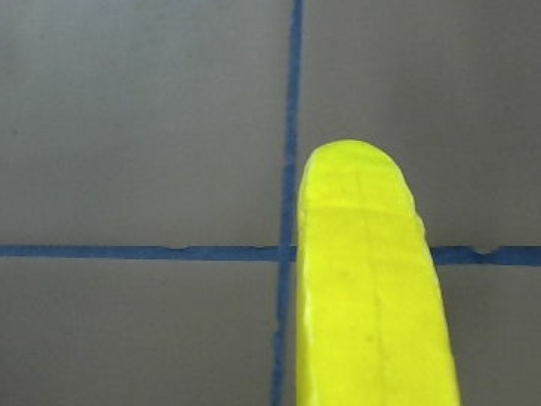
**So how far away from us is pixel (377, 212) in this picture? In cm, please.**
15.3 centimetres

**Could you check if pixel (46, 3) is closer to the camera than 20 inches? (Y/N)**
N

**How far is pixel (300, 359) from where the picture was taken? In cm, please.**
13.2 centimetres

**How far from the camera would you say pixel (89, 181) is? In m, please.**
0.572 metres

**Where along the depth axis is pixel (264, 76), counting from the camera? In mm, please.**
474 millimetres

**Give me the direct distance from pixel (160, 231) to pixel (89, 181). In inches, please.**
3.9 inches

